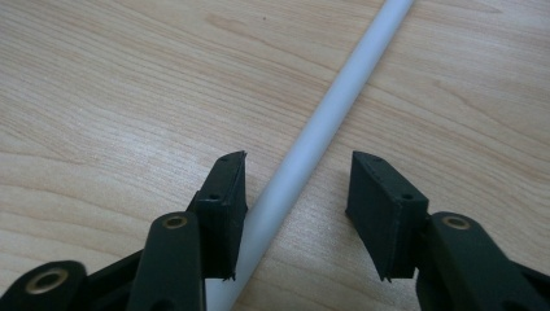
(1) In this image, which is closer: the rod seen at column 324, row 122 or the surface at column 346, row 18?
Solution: The rod seen at column 324, row 122, I think.
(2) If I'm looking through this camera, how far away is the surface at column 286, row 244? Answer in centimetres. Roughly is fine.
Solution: About 10 centimetres from the camera.
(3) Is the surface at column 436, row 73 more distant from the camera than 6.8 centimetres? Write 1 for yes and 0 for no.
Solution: 1
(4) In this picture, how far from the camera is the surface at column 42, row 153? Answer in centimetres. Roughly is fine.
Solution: Around 12 centimetres.
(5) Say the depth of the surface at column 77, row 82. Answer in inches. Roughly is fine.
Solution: I'd estimate 5 inches.
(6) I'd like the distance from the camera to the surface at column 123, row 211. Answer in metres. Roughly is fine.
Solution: Roughly 0.11 metres.
